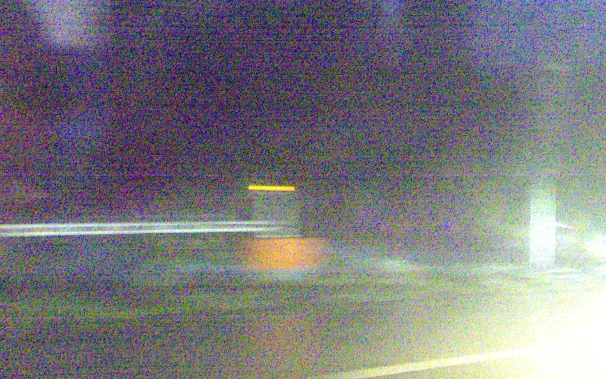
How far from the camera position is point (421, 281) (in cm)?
1199

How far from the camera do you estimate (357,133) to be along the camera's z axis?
20.2 metres

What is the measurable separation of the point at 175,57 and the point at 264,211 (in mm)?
2915

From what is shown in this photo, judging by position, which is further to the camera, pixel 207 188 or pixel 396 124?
pixel 396 124

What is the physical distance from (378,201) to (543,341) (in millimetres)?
11940

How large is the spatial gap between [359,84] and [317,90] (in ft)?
7.03

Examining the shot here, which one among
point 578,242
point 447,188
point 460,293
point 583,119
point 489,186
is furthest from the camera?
point 583,119

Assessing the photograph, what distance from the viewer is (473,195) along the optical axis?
65.8 ft

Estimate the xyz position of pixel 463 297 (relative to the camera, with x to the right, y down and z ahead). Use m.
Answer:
(3.07, 1.97, 11.85)

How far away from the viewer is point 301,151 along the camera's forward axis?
56.2ft

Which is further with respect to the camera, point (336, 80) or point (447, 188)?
point (336, 80)

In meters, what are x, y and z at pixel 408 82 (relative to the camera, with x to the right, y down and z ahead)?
(3.96, -3.83, 23.74)

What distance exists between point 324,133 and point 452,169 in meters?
4.14

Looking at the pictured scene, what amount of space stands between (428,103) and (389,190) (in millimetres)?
5826

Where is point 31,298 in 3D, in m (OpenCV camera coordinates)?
(-3.89, 1.50, 8.99)

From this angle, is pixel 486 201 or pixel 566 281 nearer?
pixel 566 281

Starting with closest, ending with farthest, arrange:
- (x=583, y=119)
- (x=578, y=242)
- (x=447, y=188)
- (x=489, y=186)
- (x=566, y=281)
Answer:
(x=566, y=281) → (x=447, y=188) → (x=578, y=242) → (x=489, y=186) → (x=583, y=119)

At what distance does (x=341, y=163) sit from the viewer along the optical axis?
17369mm

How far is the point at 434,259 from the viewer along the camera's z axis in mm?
16886

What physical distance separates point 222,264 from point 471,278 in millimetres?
5522

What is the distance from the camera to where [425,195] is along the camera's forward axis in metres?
18.5

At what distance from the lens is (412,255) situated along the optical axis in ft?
55.4

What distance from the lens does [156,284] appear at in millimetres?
10147
